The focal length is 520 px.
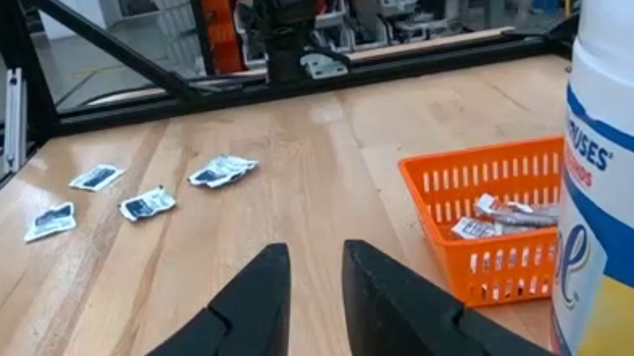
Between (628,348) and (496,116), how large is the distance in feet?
1.523

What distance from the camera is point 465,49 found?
2.526 ft

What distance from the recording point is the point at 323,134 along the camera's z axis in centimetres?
60.3

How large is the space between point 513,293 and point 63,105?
2.520 ft

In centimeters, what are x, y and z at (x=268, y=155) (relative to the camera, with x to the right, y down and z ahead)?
(-5.4, -2.5, 56.6)

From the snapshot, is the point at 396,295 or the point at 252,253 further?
the point at 252,253

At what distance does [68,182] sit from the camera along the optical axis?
1.886ft

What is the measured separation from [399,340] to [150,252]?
0.379m

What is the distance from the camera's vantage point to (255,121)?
66.6cm

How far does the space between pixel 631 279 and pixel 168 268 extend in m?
0.331

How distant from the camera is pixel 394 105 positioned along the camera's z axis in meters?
0.651

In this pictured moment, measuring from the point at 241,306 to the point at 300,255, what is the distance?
32.5 cm

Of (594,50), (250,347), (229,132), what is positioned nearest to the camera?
(250,347)

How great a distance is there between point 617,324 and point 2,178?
2.200 ft

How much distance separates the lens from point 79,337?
337 mm

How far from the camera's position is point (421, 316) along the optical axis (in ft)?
0.239

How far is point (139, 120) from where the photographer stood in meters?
0.730

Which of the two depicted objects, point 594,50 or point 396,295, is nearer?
point 396,295

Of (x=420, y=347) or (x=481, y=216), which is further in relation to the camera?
(x=481, y=216)

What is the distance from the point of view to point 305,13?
68.4 centimetres

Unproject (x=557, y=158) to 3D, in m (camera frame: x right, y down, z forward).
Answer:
(0.165, -0.014, 0.382)

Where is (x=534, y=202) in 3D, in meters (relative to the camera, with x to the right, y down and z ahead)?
(0.153, 0.017, 0.390)

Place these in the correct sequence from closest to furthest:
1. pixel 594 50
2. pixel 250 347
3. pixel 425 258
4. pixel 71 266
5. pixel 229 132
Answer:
pixel 250 347, pixel 594 50, pixel 425 258, pixel 71 266, pixel 229 132
